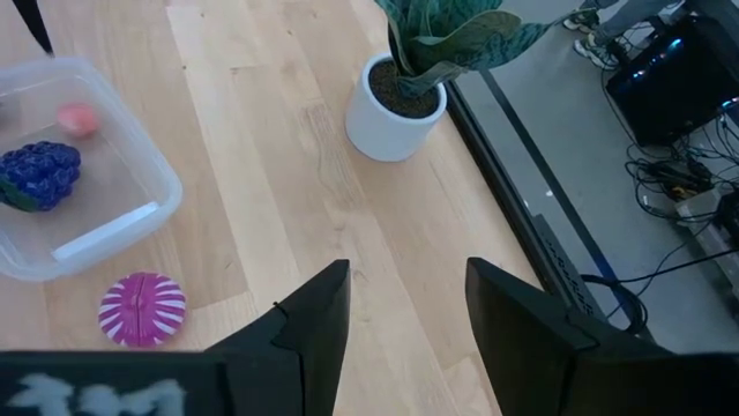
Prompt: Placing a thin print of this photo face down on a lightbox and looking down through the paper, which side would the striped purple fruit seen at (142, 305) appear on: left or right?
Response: right

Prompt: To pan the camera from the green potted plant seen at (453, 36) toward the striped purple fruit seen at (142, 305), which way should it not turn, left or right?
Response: right

